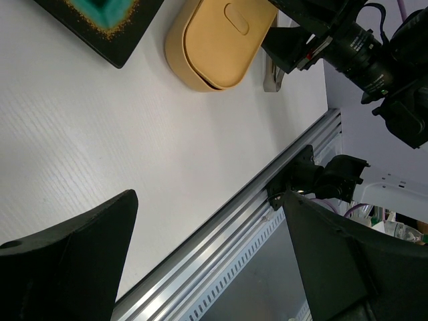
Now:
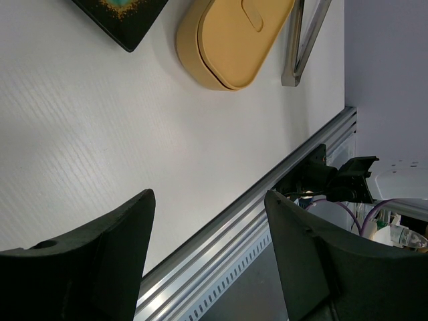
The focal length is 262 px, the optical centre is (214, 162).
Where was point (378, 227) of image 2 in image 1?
[372, 223]
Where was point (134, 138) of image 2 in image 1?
[127, 146]
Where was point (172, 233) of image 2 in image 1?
[168, 235]
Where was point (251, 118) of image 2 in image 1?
[237, 123]
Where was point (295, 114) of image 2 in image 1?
[279, 118]
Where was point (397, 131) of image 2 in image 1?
[380, 129]
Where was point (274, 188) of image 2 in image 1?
[265, 189]
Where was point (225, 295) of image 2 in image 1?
[223, 295]
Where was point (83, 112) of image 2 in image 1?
[79, 124]
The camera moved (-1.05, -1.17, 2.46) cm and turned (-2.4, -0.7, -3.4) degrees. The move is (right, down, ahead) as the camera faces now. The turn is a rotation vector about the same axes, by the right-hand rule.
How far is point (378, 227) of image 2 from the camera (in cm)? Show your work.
In image 1: (372, 223)
Lens distortion: small
Corrected for the turn = (372, 223) rotated by (2.4, 0.7, 3.4) degrees = (371, 221)
Shift in x = 371 - 378 = -7 px, too small to triangulate
Depth ~ 92.6 cm
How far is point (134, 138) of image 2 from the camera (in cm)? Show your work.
In image 1: (127, 146)
Lens distortion: small
Corrected for the turn = (127, 146) rotated by (2.4, 0.7, 3.4) degrees = (132, 130)
Shift in y = 130 - 138 = -8 px, too small to triangulate
Depth ~ 28.9 cm
